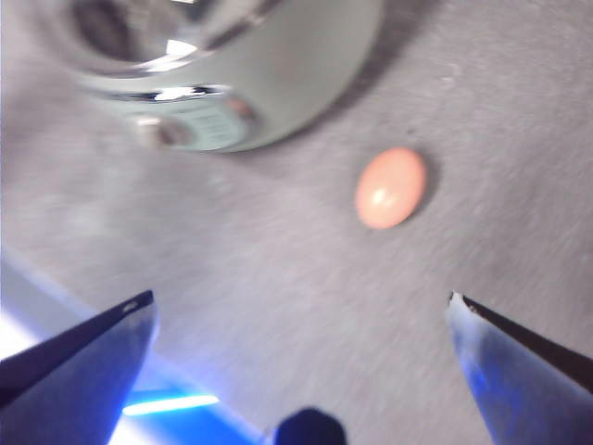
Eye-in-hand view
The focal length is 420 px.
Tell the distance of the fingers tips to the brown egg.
around 0.171 m
